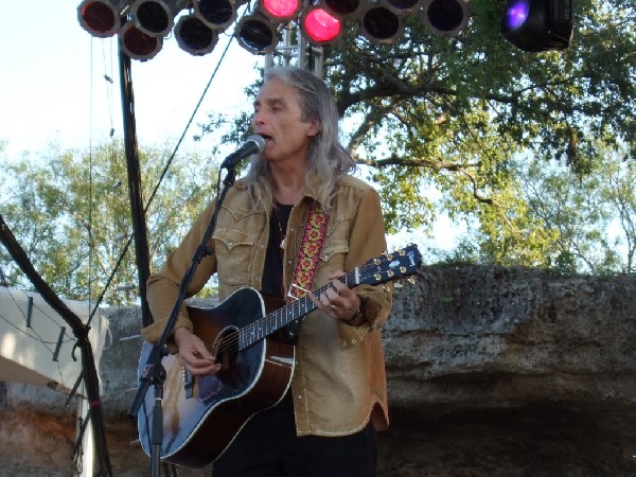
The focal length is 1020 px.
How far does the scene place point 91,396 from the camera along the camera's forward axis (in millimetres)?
5629

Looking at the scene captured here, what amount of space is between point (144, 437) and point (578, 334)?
4.41 metres

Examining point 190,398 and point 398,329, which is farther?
point 398,329

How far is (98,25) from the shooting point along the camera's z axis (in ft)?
17.3

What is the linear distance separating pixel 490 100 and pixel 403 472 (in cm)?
601

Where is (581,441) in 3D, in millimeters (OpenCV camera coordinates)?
(2131, 1642, 8258)

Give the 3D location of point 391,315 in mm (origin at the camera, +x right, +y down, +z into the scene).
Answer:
(558, 582, 7734)

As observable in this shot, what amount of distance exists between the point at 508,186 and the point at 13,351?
10.7 metres

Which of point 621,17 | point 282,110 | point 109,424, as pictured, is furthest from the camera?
point 621,17

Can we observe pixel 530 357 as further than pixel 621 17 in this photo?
No

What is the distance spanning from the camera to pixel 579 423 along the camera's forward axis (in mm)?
8102

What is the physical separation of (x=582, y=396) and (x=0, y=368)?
166 inches

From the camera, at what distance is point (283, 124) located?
3795mm

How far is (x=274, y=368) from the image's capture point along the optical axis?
3365 mm

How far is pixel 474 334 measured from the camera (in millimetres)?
7598

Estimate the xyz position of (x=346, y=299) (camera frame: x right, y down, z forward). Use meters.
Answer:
(0.09, 0.19, 3.15)

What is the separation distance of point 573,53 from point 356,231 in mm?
9748

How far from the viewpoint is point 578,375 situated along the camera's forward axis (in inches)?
298

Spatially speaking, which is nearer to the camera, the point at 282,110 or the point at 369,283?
the point at 369,283

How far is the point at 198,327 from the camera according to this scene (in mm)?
3883

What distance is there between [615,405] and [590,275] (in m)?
1.01

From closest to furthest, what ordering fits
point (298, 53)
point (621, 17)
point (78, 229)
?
1. point (298, 53)
2. point (621, 17)
3. point (78, 229)

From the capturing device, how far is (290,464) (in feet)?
10.9
